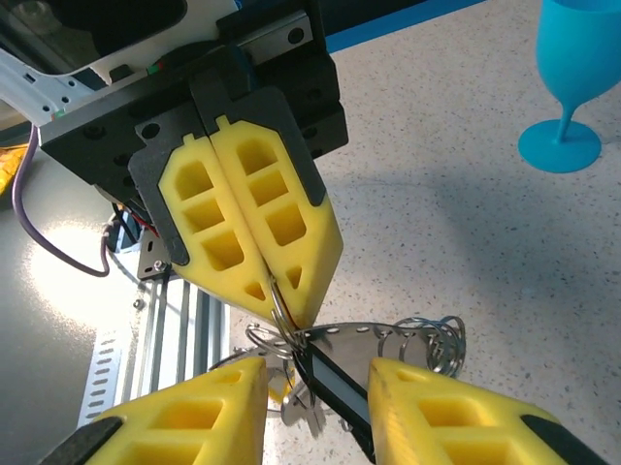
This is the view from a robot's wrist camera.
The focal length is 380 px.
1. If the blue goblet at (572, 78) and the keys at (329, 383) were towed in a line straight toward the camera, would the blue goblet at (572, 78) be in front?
no
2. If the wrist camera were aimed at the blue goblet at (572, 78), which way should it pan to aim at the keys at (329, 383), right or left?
left
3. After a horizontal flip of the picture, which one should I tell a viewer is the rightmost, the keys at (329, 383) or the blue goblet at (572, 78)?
the keys
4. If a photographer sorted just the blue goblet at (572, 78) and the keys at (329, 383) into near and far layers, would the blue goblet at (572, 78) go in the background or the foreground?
the background
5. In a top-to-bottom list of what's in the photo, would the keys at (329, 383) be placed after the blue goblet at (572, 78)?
yes
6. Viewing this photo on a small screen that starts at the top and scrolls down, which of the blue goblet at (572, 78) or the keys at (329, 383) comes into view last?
the keys
